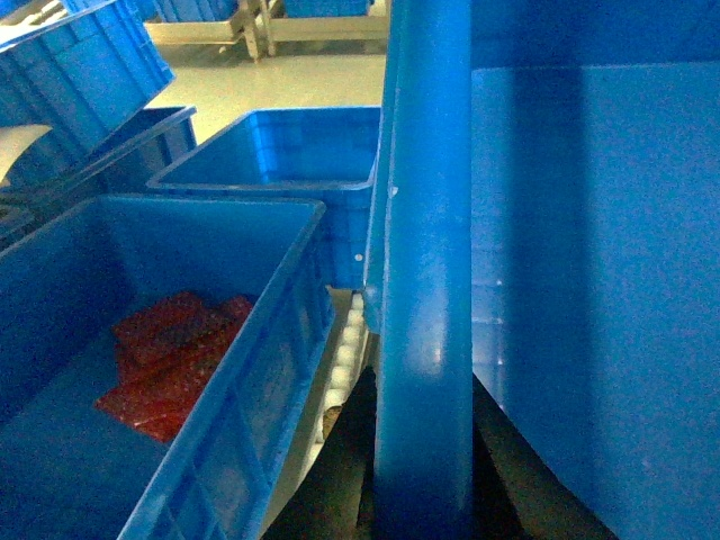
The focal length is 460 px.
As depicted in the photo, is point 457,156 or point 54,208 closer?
point 457,156

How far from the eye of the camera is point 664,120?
268mm

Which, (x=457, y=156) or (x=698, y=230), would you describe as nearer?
(x=457, y=156)

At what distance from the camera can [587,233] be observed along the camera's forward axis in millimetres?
252

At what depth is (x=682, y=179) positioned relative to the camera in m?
0.257

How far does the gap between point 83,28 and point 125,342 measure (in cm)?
53.5

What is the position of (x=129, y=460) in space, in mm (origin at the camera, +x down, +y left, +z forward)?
(174, 231, 433)

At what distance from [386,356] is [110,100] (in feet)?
2.872

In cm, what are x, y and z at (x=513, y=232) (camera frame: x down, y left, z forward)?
(-2.7, -8.0, 25.5)

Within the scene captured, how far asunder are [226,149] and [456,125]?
2.601 feet

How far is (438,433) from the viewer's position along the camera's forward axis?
7.2 cm

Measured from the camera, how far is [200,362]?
49.2cm

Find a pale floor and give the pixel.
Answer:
[294, 79]

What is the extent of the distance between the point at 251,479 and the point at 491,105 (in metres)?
0.324

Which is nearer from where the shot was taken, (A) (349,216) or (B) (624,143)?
(B) (624,143)

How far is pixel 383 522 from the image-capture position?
0.224 ft

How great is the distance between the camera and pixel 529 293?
0.790 ft

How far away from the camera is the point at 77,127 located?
70.6cm
